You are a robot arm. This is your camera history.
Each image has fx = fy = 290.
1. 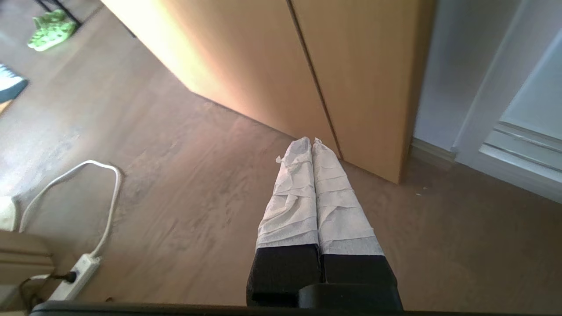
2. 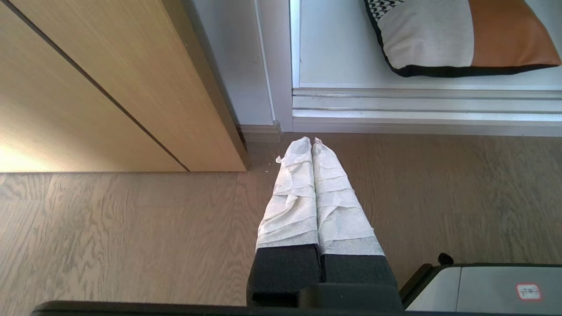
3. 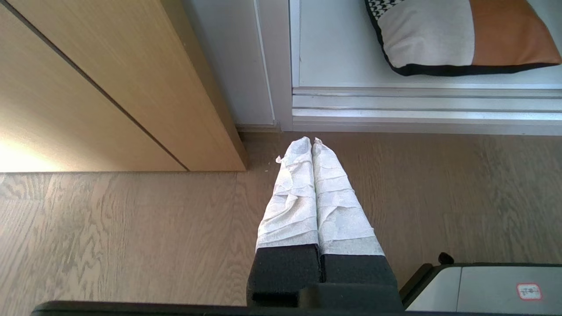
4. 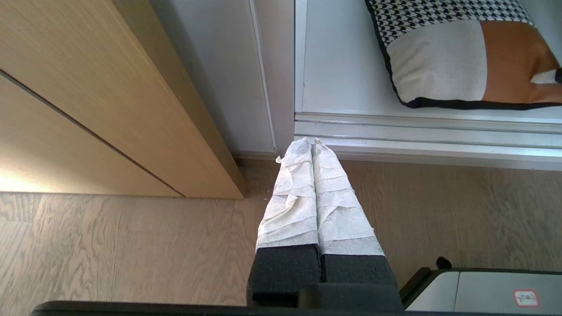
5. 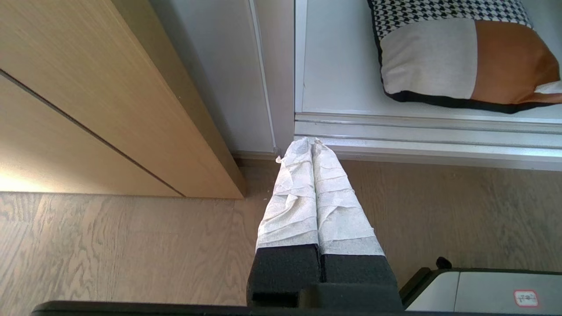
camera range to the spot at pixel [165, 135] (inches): 15.5
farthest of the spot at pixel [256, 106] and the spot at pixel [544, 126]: spot at pixel [544, 126]
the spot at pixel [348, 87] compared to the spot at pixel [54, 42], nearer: spot at pixel [54, 42]
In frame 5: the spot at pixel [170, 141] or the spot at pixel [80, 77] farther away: spot at pixel [170, 141]
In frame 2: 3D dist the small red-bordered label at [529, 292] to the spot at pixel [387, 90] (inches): 20.7
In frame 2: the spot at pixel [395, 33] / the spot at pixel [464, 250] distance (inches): 21.6
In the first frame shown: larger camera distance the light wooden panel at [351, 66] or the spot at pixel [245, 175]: spot at pixel [245, 175]
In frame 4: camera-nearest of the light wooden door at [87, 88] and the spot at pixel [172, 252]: light wooden door at [87, 88]
